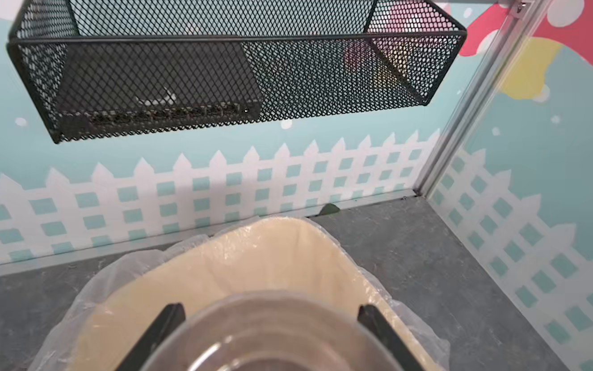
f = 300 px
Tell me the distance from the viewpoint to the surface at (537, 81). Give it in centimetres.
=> It's about 54.1 cm away.
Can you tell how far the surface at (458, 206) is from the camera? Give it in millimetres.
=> 730 mm.
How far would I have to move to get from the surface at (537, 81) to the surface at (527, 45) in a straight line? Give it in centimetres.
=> Approximately 6.2 cm.
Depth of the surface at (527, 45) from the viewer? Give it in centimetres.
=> Maybe 54.1 cm.
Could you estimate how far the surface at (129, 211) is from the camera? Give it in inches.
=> Somewhere near 20.1 in.
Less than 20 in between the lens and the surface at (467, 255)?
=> no
